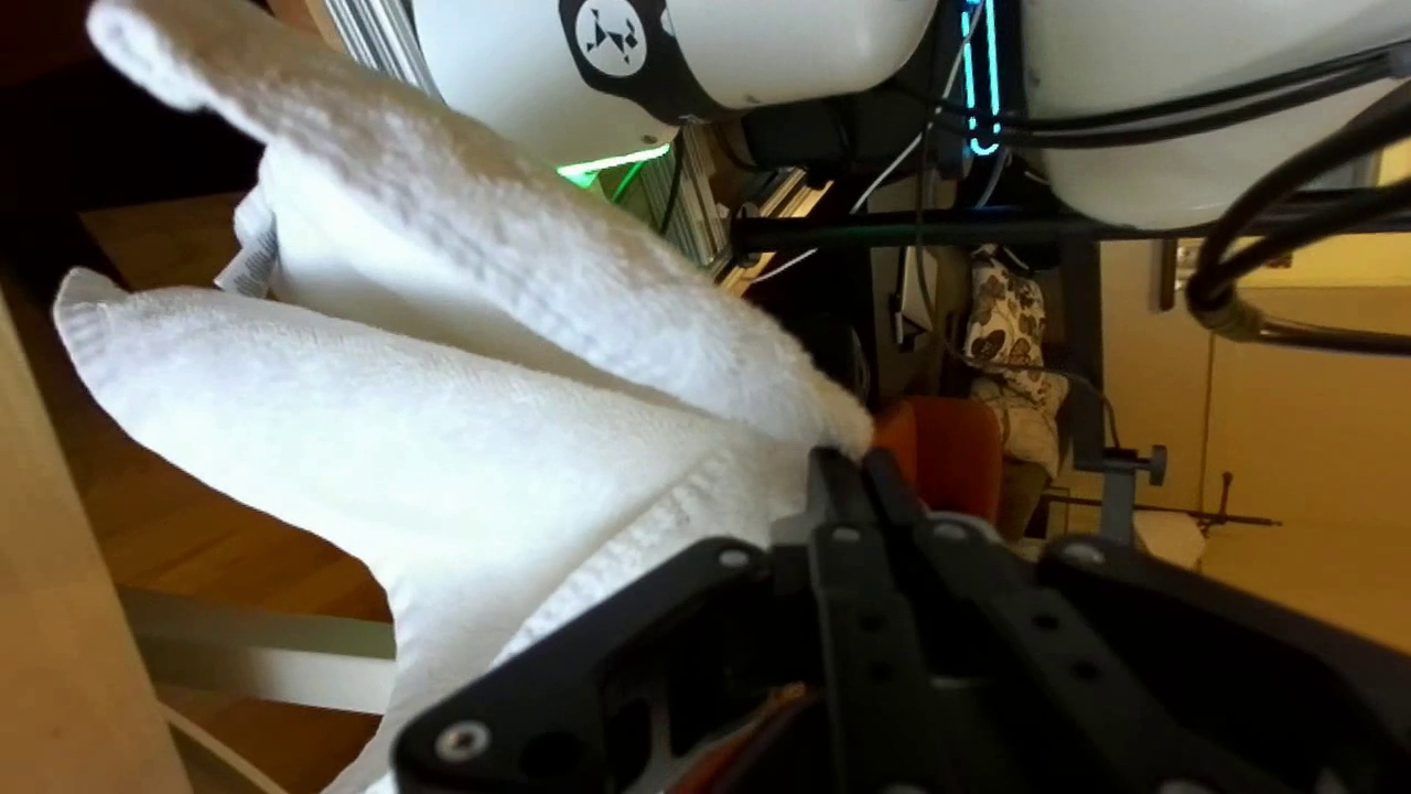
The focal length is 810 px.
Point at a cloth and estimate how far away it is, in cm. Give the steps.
Pixel: (1021, 393)
Opposite edges: (1005, 267), (1028, 461)
Apparent span = sqrt((1028 - 1005)**2 + (461 - 267)**2) = 195 px
Real span ~ 86.1 cm
Distance from the camera = focal length * real span / apparent span = 810 * 86.1 / 195 = 357.6 cm
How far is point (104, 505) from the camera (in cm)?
90.5
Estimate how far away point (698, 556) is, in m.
0.12
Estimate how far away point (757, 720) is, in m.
0.12
